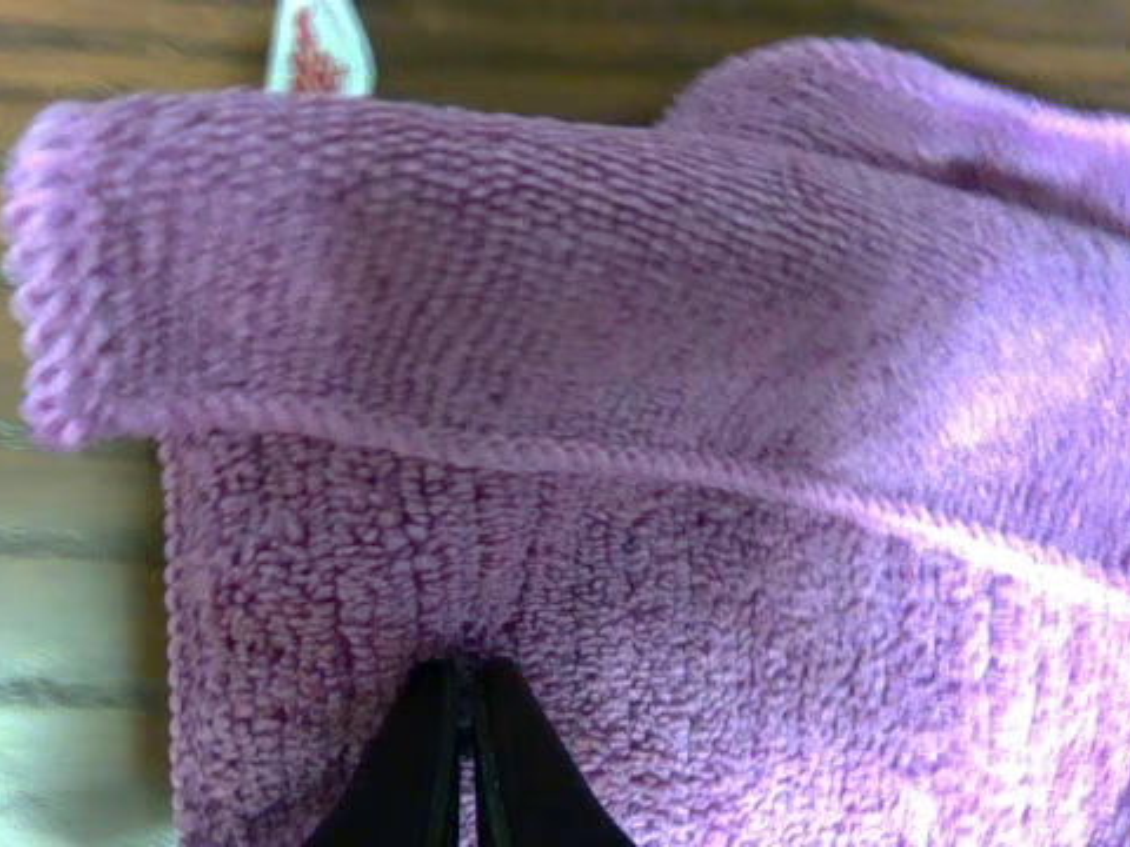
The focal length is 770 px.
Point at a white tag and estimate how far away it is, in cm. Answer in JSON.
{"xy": [318, 43], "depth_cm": 8.4}
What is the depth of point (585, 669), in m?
0.091
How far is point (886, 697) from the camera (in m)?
0.097
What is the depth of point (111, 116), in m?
0.069
